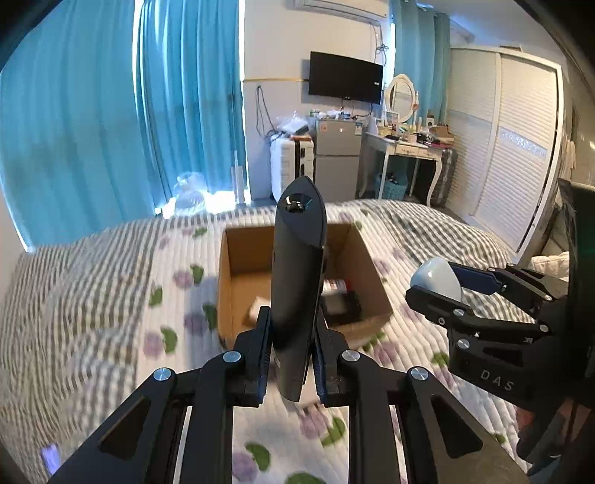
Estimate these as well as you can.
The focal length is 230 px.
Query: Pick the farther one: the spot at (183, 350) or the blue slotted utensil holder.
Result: no blue slotted utensil holder visible
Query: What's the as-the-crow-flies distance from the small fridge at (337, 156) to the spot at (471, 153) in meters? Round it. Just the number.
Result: 1.5
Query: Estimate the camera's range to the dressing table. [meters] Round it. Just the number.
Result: 1.7
